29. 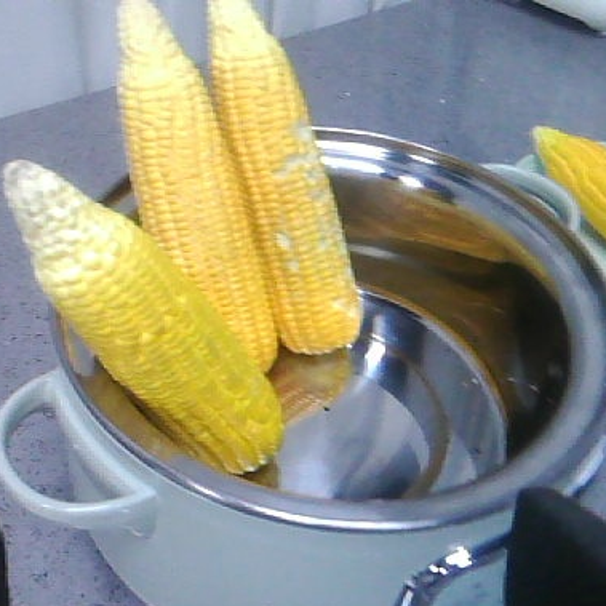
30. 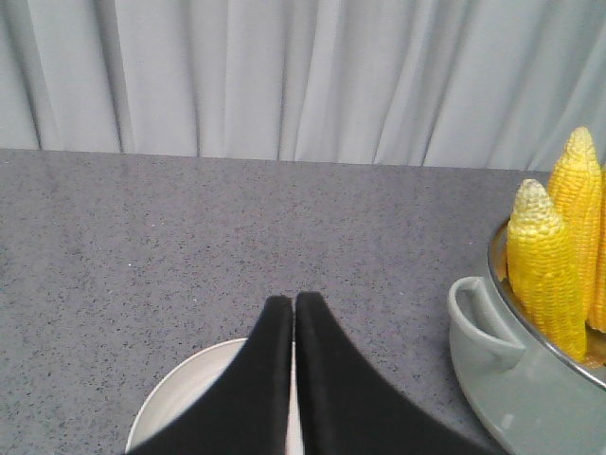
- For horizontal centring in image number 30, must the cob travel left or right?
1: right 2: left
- 2
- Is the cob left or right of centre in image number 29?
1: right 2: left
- 2
